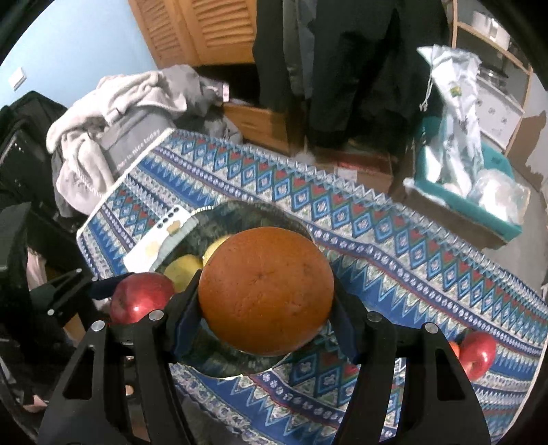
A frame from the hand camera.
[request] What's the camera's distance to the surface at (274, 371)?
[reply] The surface at (274, 371) lies at roughly 20.8 centimetres from the camera.
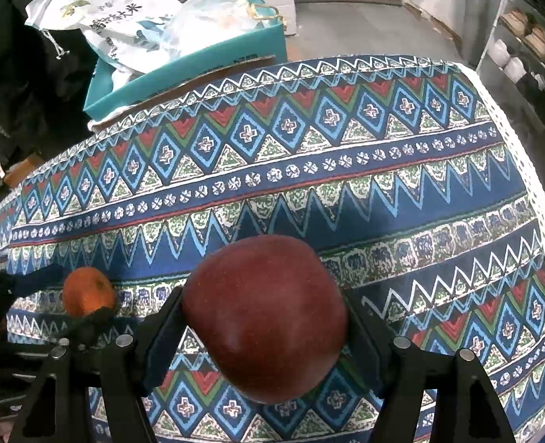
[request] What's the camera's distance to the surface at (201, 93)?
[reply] The surface at (201, 93) lies at roughly 19.7 centimetres from the camera.
